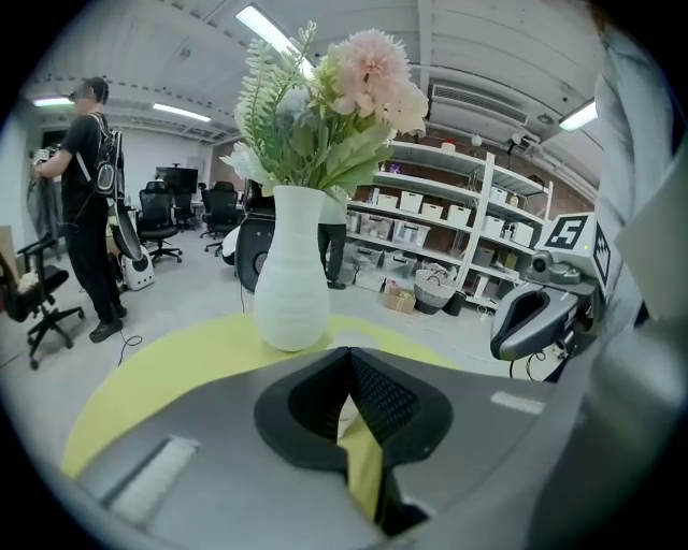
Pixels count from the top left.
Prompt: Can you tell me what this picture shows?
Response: A fisheye view over a gripper shows a white vase of flowers on a yellow surface, in a workspace with office chairs, storage shelves and a person wearing a backpack at the left.

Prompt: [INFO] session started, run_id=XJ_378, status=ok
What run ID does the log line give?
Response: The run ID in the log is XJ_378.

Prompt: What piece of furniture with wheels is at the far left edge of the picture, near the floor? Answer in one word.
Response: Chair

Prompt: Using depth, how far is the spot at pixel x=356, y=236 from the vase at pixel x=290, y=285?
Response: about 1.98 meters

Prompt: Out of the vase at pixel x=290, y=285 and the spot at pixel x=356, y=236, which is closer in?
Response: the vase at pixel x=290, y=285

